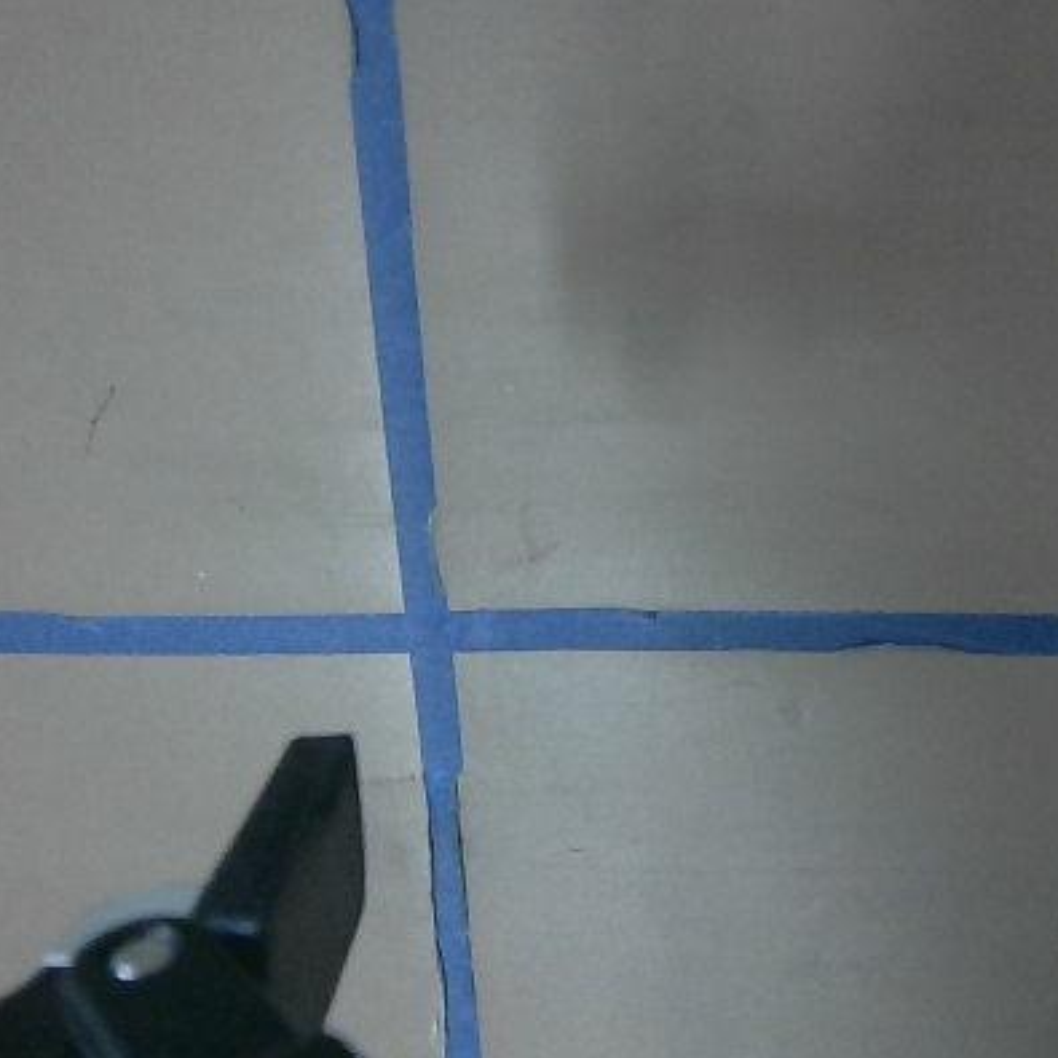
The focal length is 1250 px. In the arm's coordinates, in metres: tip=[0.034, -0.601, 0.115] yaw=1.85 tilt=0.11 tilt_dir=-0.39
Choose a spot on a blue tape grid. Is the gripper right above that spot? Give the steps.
Blue tape grid: pixel (427, 630)
Spot straight below the gripper: (744, 485)
Offset right in the image ≈ -0.072 m
Offset up in the image ≈ -0.036 m
Image right, in the arm's axes = (cos(yaw), sin(yaw)) = (cos(1.85), sin(1.85)) = (-0.276, 0.961)
Image up, in the arm's axes = (-sin(yaw), cos(yaw)) = (-0.961, -0.276)
Move = offset right × image right + offset up × image up = -0.072 × (-0.276, 0.961) + (-0.036) × (-0.961, -0.276) = (0.054, -0.059) m
Target = tip + move = (0.034, -0.601) + (0.054, -0.059) = (0.088, -0.660) m
Distance to move = √(0.054² + (-0.059)²) = 0.080 m
Lined up (within 0.02 m)? 0.080 ≥ 0.02, so no
